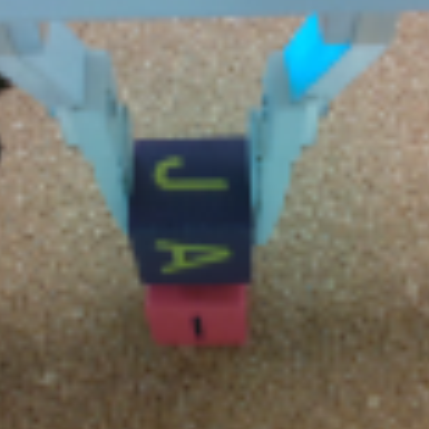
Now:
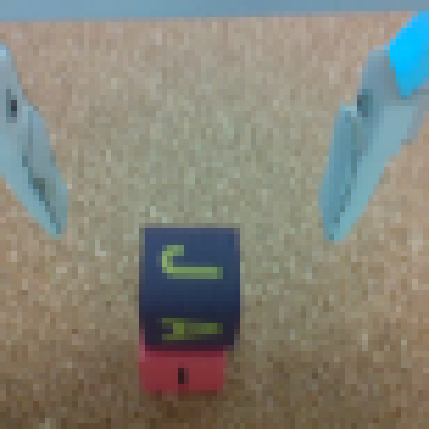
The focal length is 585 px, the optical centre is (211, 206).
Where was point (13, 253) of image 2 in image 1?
[19, 196]
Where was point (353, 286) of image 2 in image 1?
[400, 231]
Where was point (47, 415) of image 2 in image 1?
[48, 368]
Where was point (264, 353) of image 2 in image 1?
[294, 304]
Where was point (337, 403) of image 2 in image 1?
[379, 361]
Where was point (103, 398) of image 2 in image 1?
[110, 350]
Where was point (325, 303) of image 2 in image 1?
[367, 249]
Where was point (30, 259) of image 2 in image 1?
[36, 202]
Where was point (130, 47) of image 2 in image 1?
out of view
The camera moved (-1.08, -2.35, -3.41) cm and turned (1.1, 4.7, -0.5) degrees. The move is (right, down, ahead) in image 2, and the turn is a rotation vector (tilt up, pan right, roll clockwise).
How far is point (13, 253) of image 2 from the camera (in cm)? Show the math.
In image 1: (19, 196)
Lens distortion: small
Corrected for the turn = (19, 196) rotated by (-1.1, -4.7, 0.5) degrees = (-36, 205)
Shift in x = -36 - 13 = -49 px
Pixels from centre = -36 - 211 = -247 px
Depth = (focal length × move right - pixels from centre × move ahead) / shift = (585 × (-1.08) - (-247) × (-3.41)) / (-49) = (-631.8 - 842.27) / (-49) = -1474.07 / (-49) = 30.1 cm
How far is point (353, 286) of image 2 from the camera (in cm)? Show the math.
In image 1: (400, 231)
Lens distortion: small
Corrected for the turn = (400, 231) rotated by (-1.1, -4.7, 0.5) degrees = (348, 243)
Shift in y = 243 - 286 = -43 px
Pixels from centre = 243 - 206 = 37 px
Depth = (focal length × move down - pixels from centre × move ahead) / shift = (585 × (-2.35) - 37 × (-3.41)) / (-43) = (-1374.75 - (-126.17)) / (-43) = -1248.58 / (-43) = 29.0 cm
